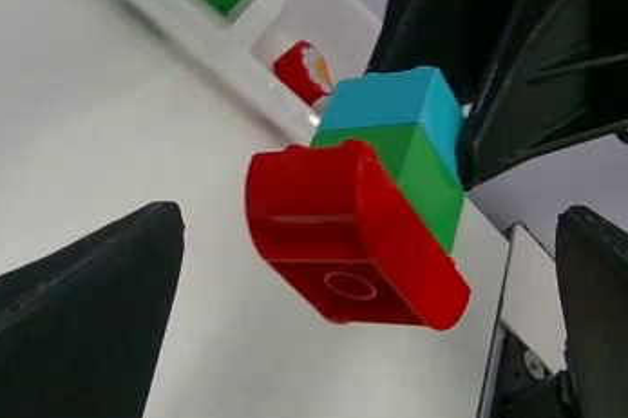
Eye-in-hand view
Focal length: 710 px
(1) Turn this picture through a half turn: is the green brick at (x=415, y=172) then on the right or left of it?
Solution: left
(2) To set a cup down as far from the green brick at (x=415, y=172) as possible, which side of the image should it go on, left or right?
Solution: left
